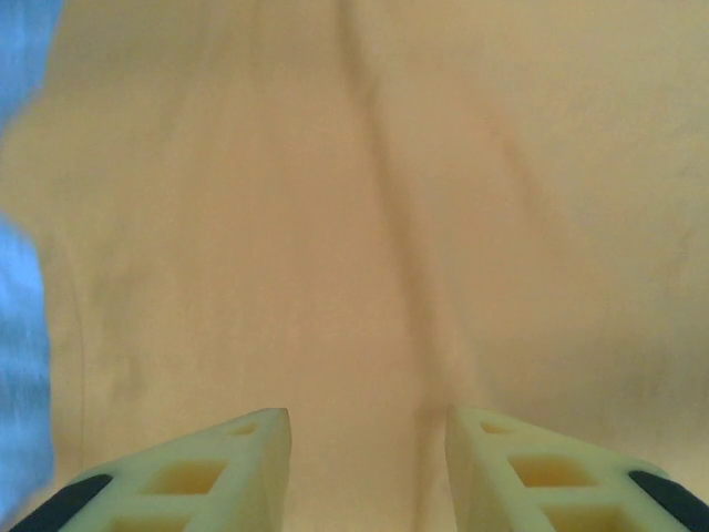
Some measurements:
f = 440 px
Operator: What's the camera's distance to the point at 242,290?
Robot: 253 mm
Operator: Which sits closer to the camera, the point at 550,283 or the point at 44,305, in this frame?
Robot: the point at 44,305
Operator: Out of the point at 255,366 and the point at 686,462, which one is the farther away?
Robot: the point at 686,462
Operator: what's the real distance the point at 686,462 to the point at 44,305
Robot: 448 mm
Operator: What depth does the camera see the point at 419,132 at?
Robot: 274 mm
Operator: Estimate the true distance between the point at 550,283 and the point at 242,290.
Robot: 204 mm
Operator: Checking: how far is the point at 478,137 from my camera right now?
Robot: 284 mm
